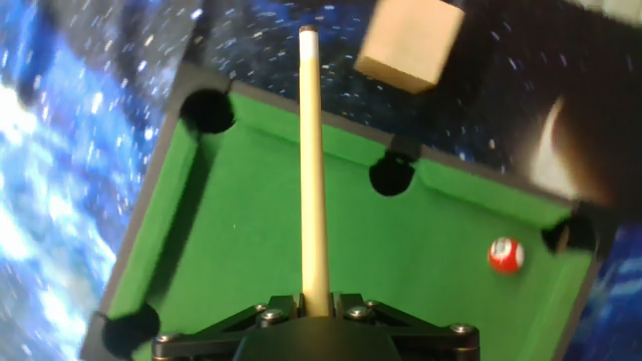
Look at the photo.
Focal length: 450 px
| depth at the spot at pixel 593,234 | 0.35 metres. |
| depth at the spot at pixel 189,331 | 0.35 metres. |
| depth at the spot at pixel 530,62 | 0.41 metres. |
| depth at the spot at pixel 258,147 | 0.35 metres. |
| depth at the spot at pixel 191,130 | 0.33 metres. |
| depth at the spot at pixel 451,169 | 0.34 metres. |
